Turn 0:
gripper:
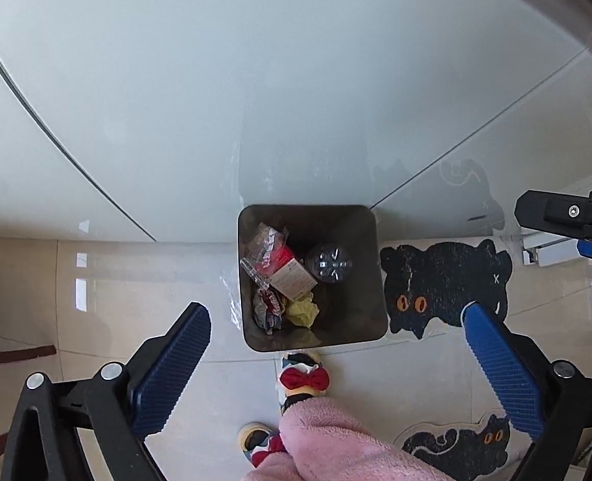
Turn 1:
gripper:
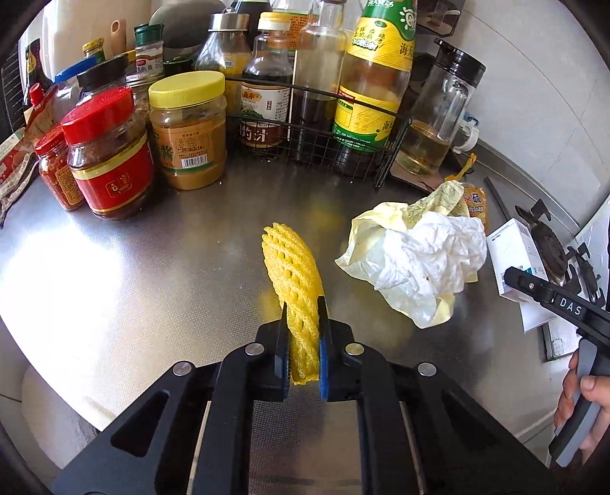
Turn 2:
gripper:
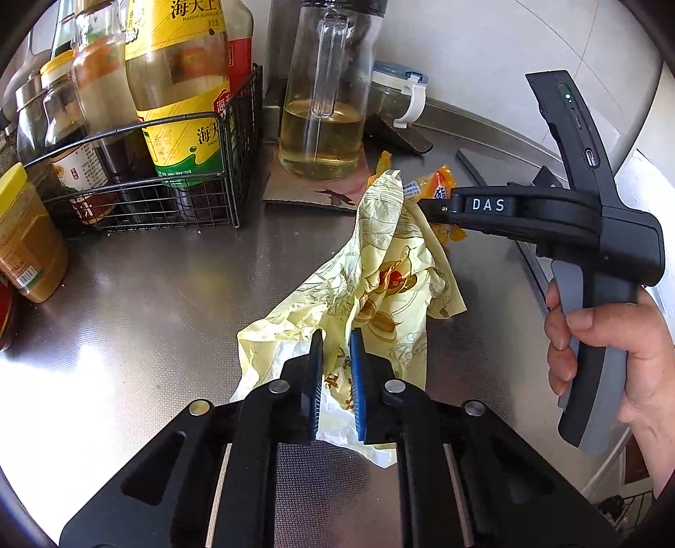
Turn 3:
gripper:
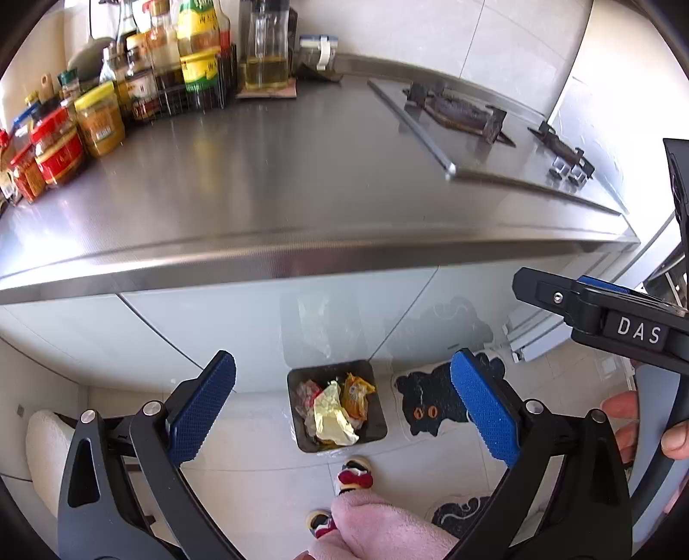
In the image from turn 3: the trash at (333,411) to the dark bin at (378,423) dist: 4.8 in.
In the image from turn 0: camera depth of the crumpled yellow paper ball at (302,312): 22.3 in.
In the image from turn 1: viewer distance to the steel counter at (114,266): 6.0 in.
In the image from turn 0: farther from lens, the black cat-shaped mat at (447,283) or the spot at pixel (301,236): The black cat-shaped mat at (447,283).
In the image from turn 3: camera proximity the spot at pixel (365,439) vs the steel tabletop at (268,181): The steel tabletop at (268,181).
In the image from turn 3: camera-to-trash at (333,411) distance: 19.6 in.
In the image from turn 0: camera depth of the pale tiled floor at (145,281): 28.3 in.
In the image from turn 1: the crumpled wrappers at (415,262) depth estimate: 4.9 in.
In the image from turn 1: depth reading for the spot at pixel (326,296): 6.9 in.
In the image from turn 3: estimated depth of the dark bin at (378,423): 21.2 in.
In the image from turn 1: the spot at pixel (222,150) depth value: 8.3 in.
